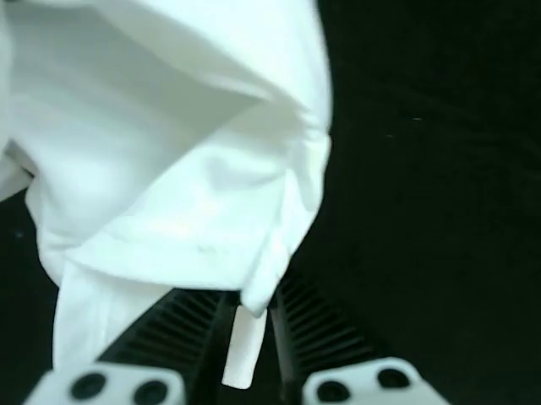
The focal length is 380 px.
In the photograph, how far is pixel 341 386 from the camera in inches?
2.94

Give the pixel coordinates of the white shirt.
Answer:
[169, 152]

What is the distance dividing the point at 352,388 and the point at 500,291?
0.12 m

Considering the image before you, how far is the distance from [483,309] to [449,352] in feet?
0.08

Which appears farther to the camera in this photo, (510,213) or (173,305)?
(510,213)

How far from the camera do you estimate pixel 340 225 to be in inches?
6.13

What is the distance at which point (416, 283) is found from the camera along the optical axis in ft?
0.53

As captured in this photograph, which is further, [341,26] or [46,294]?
[46,294]

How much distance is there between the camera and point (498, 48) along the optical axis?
0.442 ft

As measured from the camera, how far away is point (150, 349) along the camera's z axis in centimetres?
8.6

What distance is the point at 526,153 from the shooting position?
0.14 m

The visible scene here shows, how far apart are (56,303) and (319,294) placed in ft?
0.42

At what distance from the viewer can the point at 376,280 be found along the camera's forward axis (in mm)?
162

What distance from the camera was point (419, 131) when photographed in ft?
0.47

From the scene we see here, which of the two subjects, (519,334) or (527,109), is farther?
(519,334)

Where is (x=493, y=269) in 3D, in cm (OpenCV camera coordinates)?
(9.3, 3.0, 15.9)

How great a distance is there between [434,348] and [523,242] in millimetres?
59

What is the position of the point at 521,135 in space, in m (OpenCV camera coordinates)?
(0.095, -0.023, 0.143)
